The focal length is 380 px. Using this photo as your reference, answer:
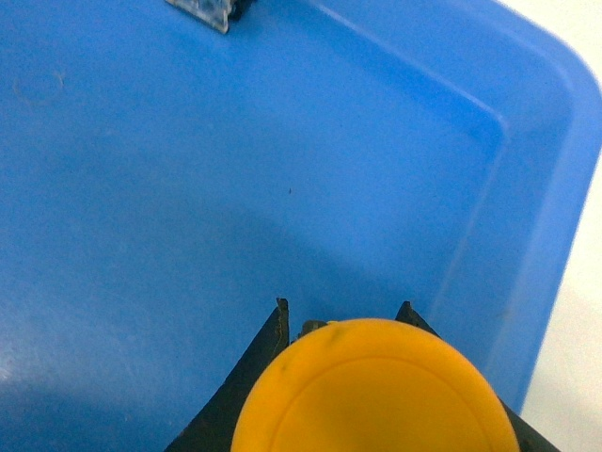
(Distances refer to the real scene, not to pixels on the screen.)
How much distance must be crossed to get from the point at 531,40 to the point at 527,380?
0.132 metres

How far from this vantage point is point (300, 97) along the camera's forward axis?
6.03 inches

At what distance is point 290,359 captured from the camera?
0.063m

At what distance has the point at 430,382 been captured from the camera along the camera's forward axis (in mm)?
61

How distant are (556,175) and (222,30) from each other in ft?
0.458

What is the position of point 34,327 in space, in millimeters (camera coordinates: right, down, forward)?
(-80, 27, 109)

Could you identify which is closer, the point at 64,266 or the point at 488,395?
the point at 488,395

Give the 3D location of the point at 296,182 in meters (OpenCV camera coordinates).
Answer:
(-0.004, -0.019, 0.140)

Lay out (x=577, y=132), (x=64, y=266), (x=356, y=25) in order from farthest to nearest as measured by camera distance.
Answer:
(x=356, y=25)
(x=577, y=132)
(x=64, y=266)

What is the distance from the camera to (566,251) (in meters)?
0.121

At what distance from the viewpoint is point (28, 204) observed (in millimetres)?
119

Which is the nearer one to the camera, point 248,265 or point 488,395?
point 488,395

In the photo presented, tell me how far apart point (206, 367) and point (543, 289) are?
105mm

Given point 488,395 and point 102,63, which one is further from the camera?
point 102,63

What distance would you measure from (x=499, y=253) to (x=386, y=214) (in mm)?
41

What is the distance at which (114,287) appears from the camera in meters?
0.116

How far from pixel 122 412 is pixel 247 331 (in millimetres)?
41

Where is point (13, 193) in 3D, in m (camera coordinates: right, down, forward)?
(-0.095, -0.013, 0.120)

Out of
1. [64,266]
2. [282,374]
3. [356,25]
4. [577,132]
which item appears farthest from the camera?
[356,25]

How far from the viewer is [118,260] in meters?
0.119

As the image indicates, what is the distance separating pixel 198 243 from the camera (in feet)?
0.410

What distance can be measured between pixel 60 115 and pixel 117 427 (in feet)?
0.344

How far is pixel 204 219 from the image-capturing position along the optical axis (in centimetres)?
12.8
